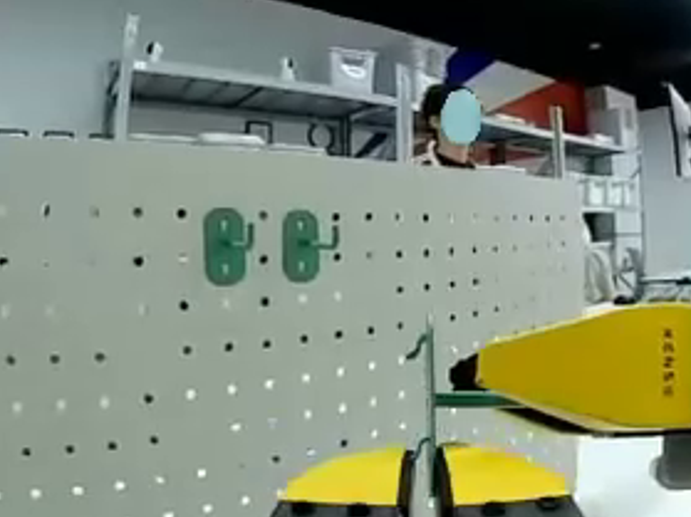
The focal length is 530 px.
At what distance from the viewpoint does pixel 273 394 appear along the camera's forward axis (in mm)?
319

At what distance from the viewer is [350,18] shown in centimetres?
331.1

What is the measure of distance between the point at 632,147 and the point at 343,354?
5.072 metres

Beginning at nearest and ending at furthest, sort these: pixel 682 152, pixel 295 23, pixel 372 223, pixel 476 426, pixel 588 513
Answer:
pixel 372 223 → pixel 476 426 → pixel 588 513 → pixel 682 152 → pixel 295 23

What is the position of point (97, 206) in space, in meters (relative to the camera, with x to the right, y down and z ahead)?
(-0.134, -0.025, 0.259)

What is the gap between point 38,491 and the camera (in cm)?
23.8

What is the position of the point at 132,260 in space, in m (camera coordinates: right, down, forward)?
(-0.117, 0.003, 0.271)

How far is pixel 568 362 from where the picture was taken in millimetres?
101

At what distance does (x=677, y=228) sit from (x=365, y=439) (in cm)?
540.6

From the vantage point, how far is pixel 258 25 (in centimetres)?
293.6

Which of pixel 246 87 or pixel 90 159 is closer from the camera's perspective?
pixel 90 159

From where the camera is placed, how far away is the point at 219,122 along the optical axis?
2.806 meters

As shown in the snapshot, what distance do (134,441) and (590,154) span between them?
14.787ft

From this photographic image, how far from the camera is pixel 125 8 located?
8.130ft

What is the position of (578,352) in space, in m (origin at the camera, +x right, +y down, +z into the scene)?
(0.048, 0.021, 0.101)

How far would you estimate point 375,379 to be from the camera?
36.1 centimetres

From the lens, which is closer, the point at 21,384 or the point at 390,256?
the point at 21,384

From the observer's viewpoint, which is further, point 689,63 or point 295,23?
point 689,63

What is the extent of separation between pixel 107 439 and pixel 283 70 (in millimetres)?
2430

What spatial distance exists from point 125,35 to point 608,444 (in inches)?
86.80

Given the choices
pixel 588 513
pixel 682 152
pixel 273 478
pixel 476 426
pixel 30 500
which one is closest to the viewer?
pixel 30 500

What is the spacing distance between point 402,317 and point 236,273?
13.0 centimetres

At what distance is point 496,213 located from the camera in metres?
0.426
